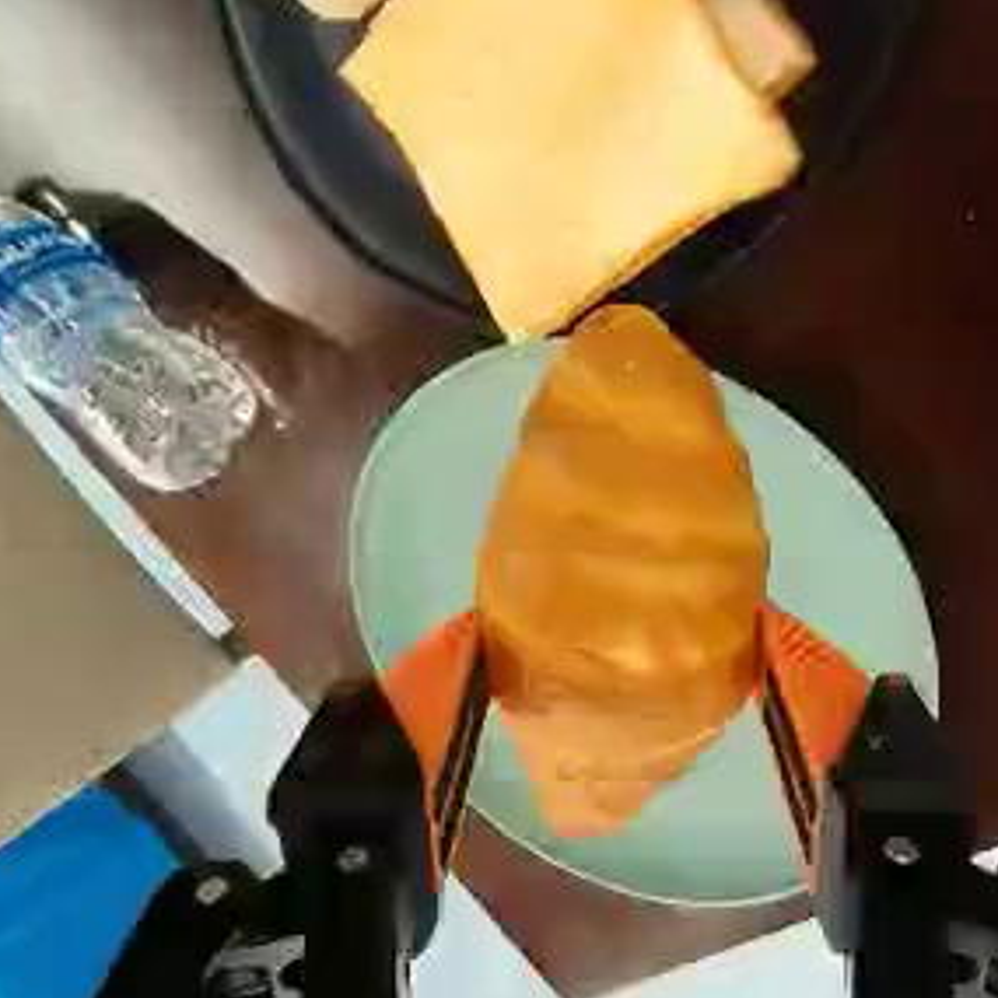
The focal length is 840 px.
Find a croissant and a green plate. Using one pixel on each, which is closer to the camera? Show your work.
Croissant: pixel (628, 558), depth ≈ 16.4 cm
Green plate: pixel (712, 845), depth ≈ 37.3 cm
Depths: 16.4 < 37.3
Closer: croissant
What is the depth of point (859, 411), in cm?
29.3
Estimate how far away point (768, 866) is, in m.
0.360
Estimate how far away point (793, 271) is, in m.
0.285
